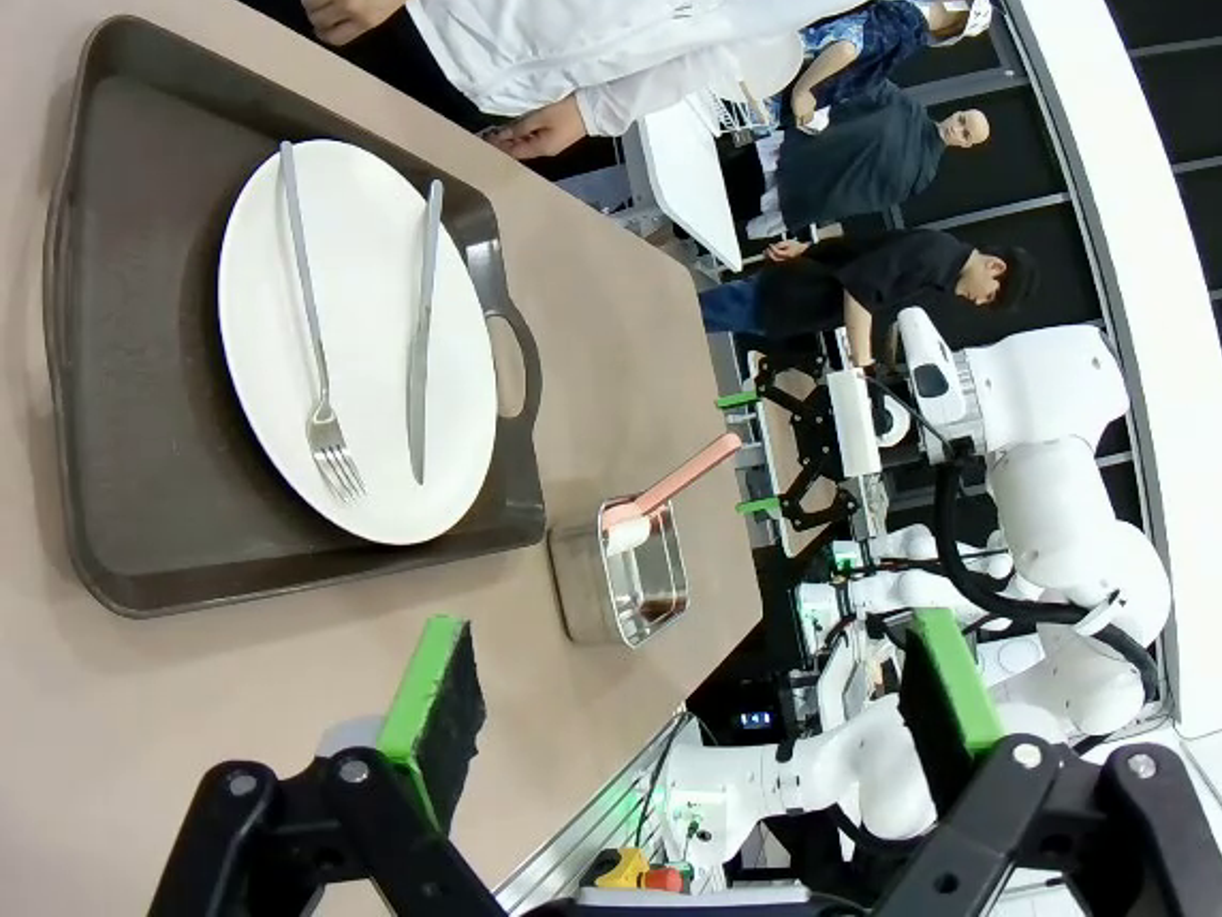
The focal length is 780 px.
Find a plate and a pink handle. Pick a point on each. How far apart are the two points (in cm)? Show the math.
Plate: pixel (364, 212), depth: about 46.2 cm
Pink handle: pixel (729, 441), depth: about 66.3 cm
Gap across the image: about 29.0 cm
Depth gap = 66.3 - 46.2 = 20.1 cm
Total distance = sqrt(gap across the image^2 + depth gap^2) = sqrt(29.0^2 + 20.1^2) = 35.3 cm
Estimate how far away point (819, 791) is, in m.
0.998
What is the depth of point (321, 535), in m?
0.395
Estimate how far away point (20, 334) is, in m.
0.237
